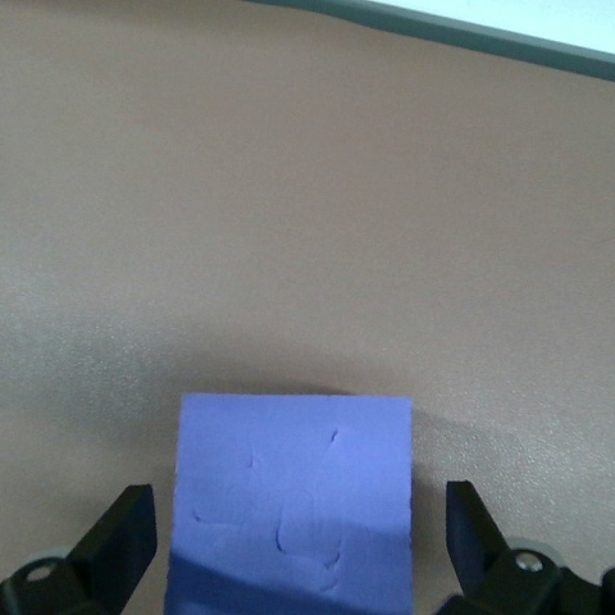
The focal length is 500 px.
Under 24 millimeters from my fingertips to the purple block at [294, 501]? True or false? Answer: False
